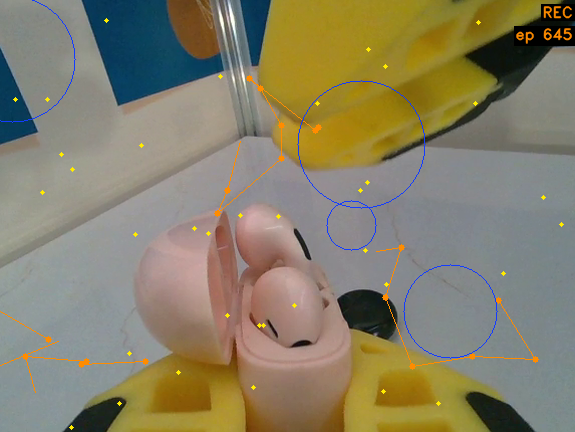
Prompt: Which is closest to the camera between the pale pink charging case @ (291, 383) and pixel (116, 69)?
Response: The closer one is the pale pink charging case @ (291, 383).

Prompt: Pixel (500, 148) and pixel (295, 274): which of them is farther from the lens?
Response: Pixel (500, 148) is further away.

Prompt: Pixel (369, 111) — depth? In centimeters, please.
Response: Its depth is about 10.1 centimeters.

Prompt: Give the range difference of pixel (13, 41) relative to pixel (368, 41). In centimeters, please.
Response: Close to 41.1 centimeters.

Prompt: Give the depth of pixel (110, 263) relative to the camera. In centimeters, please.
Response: Roughly 44.0 centimeters.

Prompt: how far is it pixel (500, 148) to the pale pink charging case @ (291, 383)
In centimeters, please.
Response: Around 64.1 centimeters, point to point.

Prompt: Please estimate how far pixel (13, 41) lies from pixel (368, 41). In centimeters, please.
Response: Roughly 57.1 centimeters.

